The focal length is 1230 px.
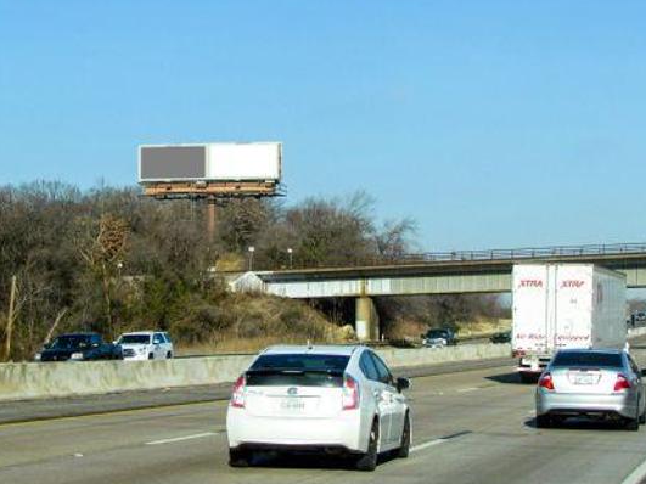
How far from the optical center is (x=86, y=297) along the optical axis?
76.6 metres

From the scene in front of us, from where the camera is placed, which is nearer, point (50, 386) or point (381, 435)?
point (381, 435)

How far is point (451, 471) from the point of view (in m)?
15.9

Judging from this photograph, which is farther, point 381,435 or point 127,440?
point 127,440

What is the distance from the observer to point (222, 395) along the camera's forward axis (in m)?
34.6

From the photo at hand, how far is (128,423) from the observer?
77.1ft

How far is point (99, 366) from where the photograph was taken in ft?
114

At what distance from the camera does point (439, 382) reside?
44.1 metres

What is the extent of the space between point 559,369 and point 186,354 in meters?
53.4

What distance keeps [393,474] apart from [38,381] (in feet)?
59.3

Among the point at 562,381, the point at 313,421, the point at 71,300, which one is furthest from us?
the point at 71,300

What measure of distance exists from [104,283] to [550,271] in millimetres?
42772

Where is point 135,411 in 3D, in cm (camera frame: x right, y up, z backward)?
(-413, -374, -2713)

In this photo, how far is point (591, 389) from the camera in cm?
2262

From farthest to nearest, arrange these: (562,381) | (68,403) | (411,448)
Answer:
(68,403) > (562,381) > (411,448)

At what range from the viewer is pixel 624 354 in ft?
78.5

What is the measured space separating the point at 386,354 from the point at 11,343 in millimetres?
20164

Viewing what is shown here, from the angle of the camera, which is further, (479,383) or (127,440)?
(479,383)

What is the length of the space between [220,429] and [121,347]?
3092cm

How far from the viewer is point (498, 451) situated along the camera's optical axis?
18698mm

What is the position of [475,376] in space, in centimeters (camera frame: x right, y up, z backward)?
(619, -547, -5013)

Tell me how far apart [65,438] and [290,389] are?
249 inches

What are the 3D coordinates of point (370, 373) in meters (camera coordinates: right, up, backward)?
(0.62, -1.73, -16.18)
